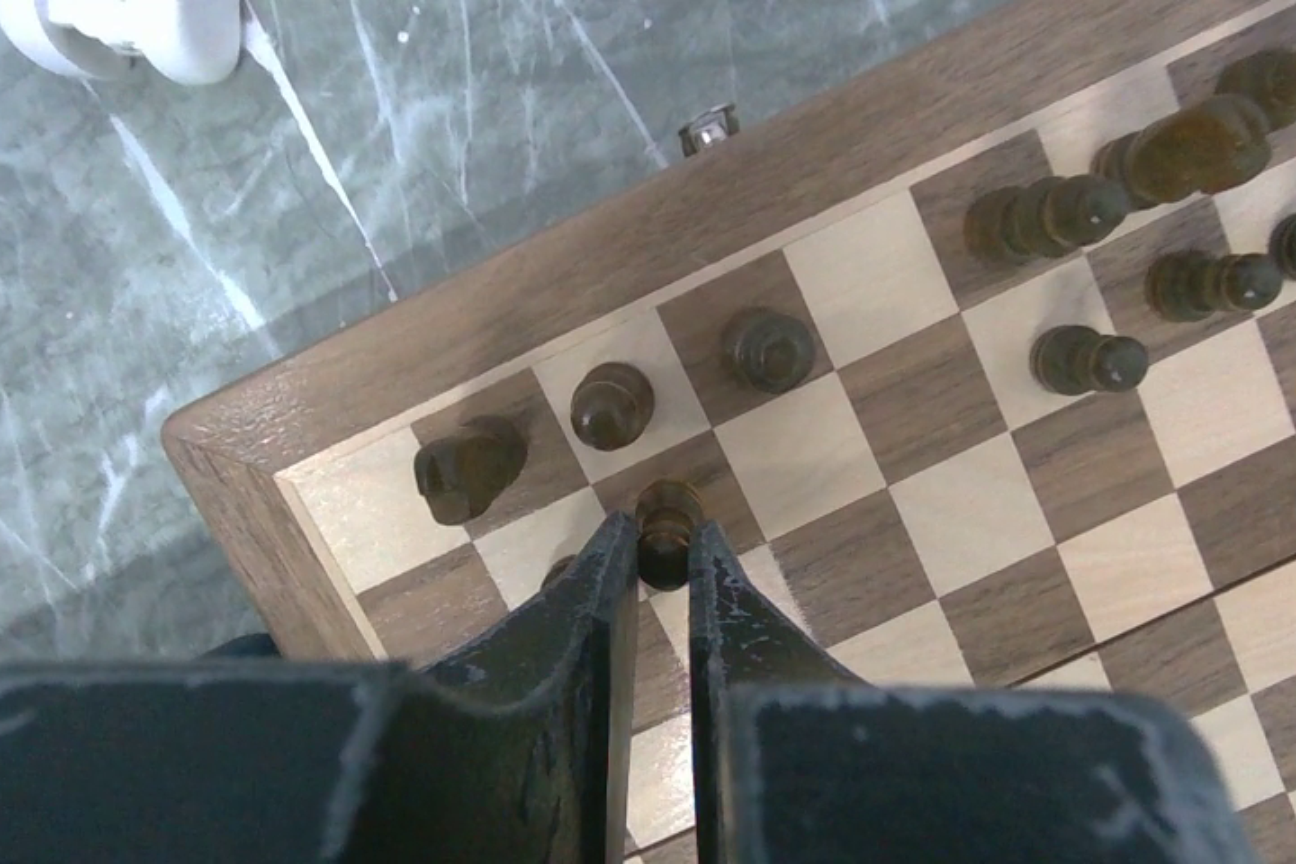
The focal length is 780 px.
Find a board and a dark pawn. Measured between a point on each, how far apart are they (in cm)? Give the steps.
Board: at (1183, 540), depth ≈ 18.3 cm
Dark pawn: at (616, 396), depth ≈ 13.8 cm
Offset in the image plane ≈ 13.3 cm
Depth offset = 18.3 - 13.8 = 4.5 cm
Distance = √(offset in the image plane² + depth offset²) = √(13.3² + 4.5²) = 14.0 cm
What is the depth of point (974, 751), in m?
0.032
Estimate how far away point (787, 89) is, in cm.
18.9
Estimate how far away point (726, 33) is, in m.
0.187
